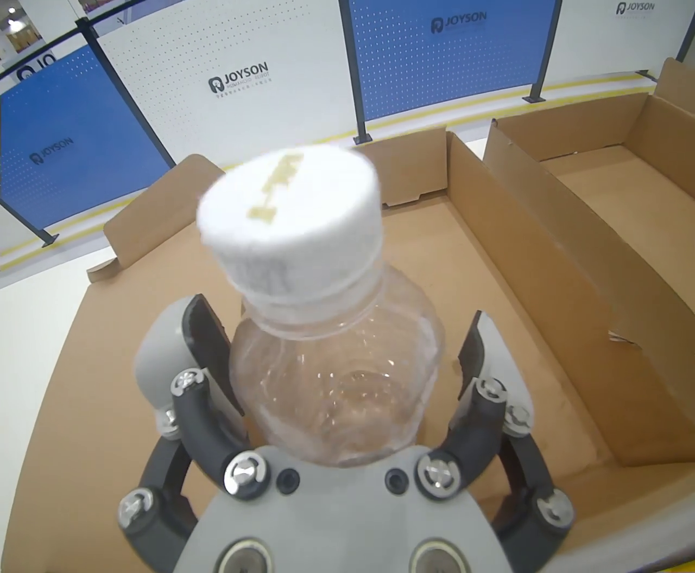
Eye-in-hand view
The spot at (267, 135) vs the spot at (139, 202): how much deeper into the scene is the first (metres)? Return JSON.

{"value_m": 1.71}

Distance of the spot at (94, 112) from the lens (metres)? Return JSON.

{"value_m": 1.61}

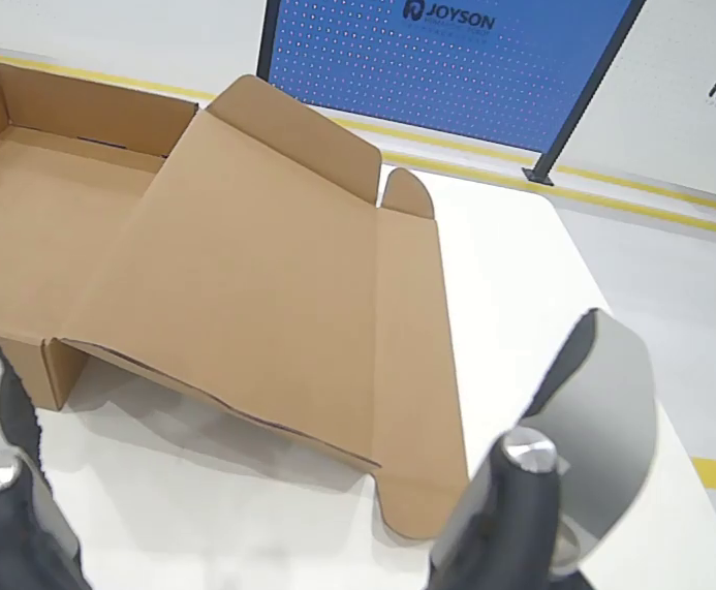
The spot at (291, 244) vs the bench seen at (248, 518): how much deeper into the scene is the first (metres)? Return JSON.

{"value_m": 0.14}

Distance of the spot at (519, 484) from the lens (metres)? Return JSON.

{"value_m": 0.08}

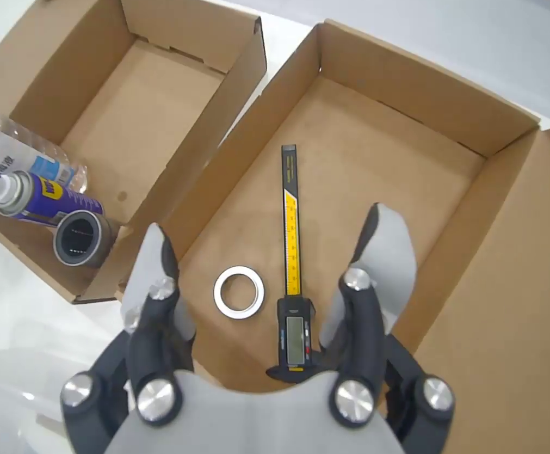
Distance of the digital caliper seen at (291, 253) from the lens (metres)? Return JSON.

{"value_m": 0.26}

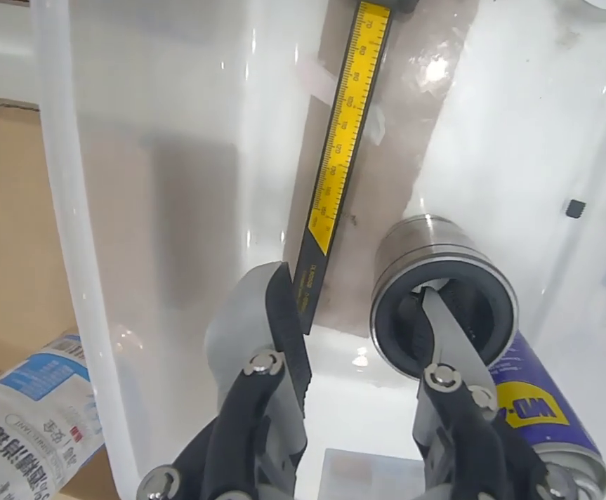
Distance of the spot at (281, 252) from the lens (metres)? Return JSON.

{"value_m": 0.19}

